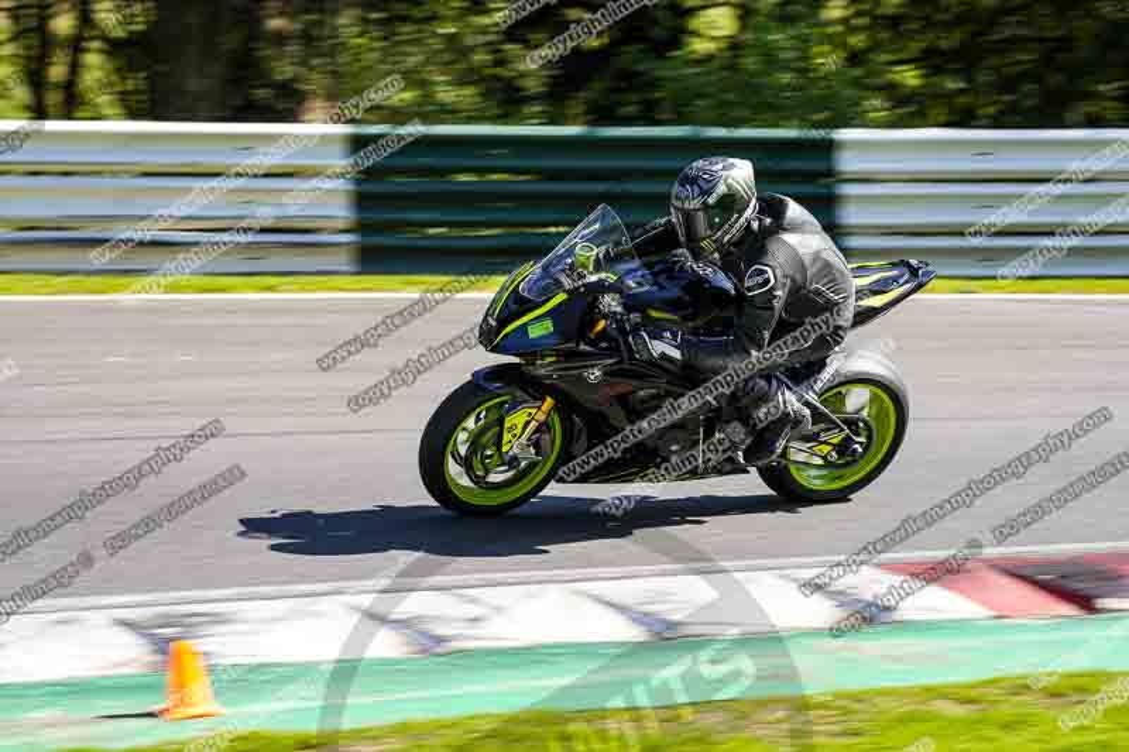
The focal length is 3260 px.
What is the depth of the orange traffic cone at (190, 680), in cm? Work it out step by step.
Edge pixels: (187, 640), (187, 719)
Actual size ≈ 26.8 cm
Apparent size = 719 − 640 = 79 px
Depth = focal length × actual size ÷ apparent size = 3260 × 26.8 ÷ 79 = 1105.9 cm
